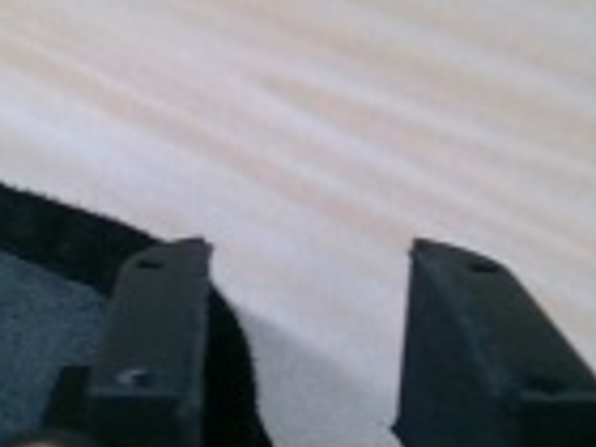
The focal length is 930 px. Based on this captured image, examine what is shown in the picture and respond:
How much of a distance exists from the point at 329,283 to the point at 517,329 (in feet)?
0.227

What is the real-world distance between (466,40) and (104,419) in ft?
0.435

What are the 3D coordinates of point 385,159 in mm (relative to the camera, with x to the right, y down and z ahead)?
(15, -11, 167)

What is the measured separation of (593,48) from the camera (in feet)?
0.603

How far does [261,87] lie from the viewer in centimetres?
17.8

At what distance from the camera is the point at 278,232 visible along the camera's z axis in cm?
15.8

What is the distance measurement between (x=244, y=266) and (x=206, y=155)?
0.025 m

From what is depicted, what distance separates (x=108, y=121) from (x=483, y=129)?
69 mm

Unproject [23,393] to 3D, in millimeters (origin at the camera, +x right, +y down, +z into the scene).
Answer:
(-37, 23, 121)

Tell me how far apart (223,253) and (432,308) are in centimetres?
6.6

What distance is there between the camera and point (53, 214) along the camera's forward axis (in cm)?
15.2

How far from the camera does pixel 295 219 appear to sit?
0.524ft

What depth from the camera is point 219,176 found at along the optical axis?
0.165 metres

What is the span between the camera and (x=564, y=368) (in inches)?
3.07

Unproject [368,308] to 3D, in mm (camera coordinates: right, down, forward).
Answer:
(11, 14, 149)

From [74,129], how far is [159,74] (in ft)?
0.068

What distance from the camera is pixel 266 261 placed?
154 mm

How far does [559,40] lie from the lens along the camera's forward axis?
185 millimetres
